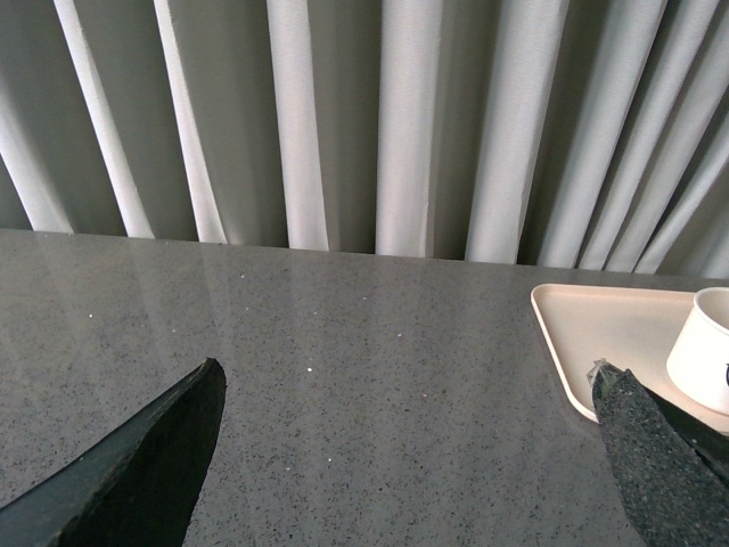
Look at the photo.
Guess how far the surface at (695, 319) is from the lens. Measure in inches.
Roughly 15.6 in from the viewpoint.
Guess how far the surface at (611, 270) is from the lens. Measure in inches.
Roughly 25.2 in from the viewpoint.
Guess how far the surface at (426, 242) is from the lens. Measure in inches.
Roughly 25.7 in from the viewpoint.
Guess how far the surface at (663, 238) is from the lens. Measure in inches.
Roughly 23.5 in from the viewpoint.
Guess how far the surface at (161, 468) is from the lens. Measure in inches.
Roughly 2.9 in from the viewpoint.
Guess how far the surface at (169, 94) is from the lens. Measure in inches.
Roughly 23.7 in from the viewpoint.
